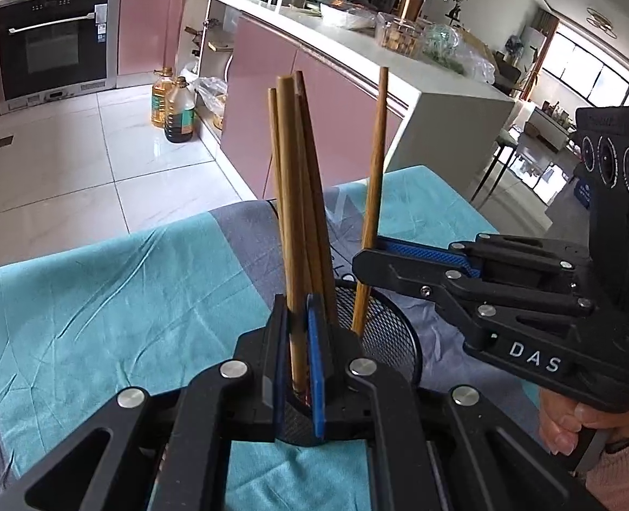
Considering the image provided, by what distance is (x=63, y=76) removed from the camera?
4.683 feet

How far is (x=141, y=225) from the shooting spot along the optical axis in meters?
1.188

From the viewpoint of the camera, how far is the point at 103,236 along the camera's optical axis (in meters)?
1.099

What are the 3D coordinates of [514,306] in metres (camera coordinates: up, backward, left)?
(-0.023, -0.119, -0.083)

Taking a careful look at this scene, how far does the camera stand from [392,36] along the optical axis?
29.74 inches

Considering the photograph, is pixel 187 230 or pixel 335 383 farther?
pixel 187 230

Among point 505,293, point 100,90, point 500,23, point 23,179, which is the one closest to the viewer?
point 505,293

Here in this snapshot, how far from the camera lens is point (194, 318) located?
258 millimetres

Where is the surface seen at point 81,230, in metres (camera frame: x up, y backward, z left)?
(0.073, -1.078, 0.915)

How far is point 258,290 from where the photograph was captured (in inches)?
11.46

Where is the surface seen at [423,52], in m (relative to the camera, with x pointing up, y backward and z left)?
(0.637, -0.882, -0.361)

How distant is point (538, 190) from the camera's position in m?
3.109

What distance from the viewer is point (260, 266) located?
305 mm

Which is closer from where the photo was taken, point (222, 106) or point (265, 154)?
point (265, 154)

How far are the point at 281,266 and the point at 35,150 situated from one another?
177.8 centimetres

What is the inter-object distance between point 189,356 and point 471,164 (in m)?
1.021

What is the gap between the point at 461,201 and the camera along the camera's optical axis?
1.626 feet

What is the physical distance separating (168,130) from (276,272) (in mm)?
1560

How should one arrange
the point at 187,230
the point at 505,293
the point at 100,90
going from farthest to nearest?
the point at 100,90
the point at 187,230
the point at 505,293

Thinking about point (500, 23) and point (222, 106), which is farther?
point (500, 23)

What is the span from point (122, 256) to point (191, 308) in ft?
0.259

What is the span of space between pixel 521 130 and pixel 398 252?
4.917 meters
